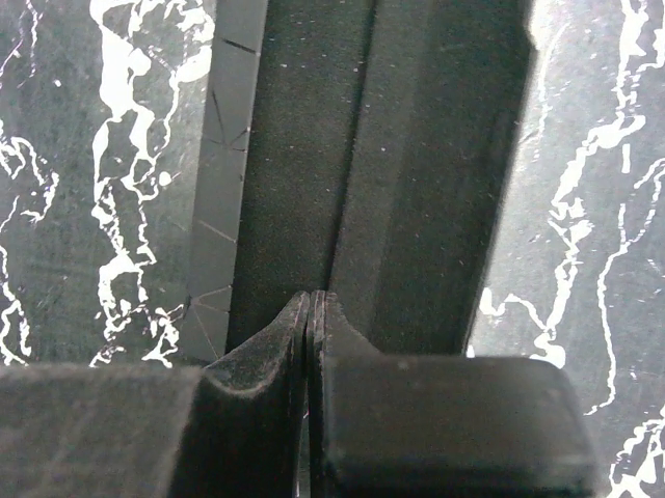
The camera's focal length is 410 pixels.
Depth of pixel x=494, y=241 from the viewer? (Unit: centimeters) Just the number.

16.8

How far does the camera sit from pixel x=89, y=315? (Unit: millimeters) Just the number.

163

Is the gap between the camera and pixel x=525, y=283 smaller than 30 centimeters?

Yes

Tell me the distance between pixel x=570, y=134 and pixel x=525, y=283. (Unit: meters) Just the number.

0.063

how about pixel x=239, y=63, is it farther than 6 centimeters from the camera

Yes

